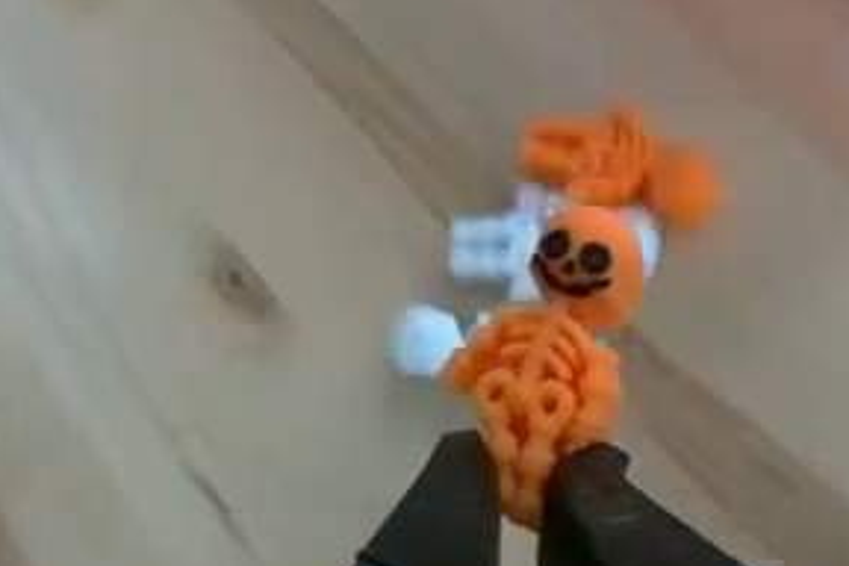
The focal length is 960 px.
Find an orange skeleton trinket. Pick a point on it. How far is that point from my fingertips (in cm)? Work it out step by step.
Where the fingertips would meet: pixel (540, 495), depth ≈ 10.9 cm
Orange skeleton trinket: pixel (535, 387), depth ≈ 10.5 cm
Forward = object depth - fingertip depth = 10.5 - 10.9 = -0.4 cm
Right of the fingertips ≈ -0.1 cm
Down from the fingertips ≈ -1.2 cm
Distance = √(forward² + right² + down²) = √((-0.4)² + (-0.1)² + (-1.2)²) = 1.3 cm
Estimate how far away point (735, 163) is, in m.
0.170
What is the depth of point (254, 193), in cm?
18.3
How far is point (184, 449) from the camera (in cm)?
17.4
